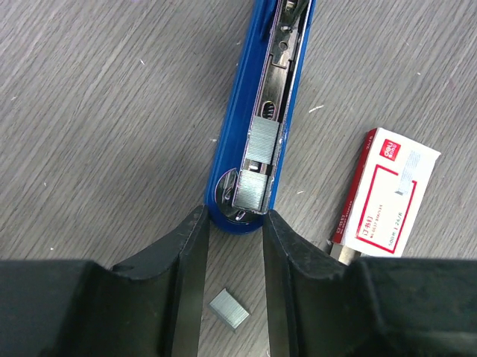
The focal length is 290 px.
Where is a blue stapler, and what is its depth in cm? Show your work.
Location: (242, 186)
Edges: (228, 106), (291, 120)
Span in the image = √((291 − 228)² + (120 − 106)²) = 65 px
Real span ≈ 3.1 cm
Depth = focal length × real span ÷ span in the image = 290 × 3.1 ÷ 65 = 13.8 cm
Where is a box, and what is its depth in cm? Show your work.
Location: (395, 163)
Edges: (351, 183), (418, 208)
Span in the image = √((418 − 351)² + (208 − 183)²) = 72 px
Real span ≈ 3.9 cm
Depth = focal length × real span ÷ span in the image = 290 × 3.9 ÷ 72 = 15.7 cm
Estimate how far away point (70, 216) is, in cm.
14.7
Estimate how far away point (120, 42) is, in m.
0.153
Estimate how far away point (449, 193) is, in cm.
17.7
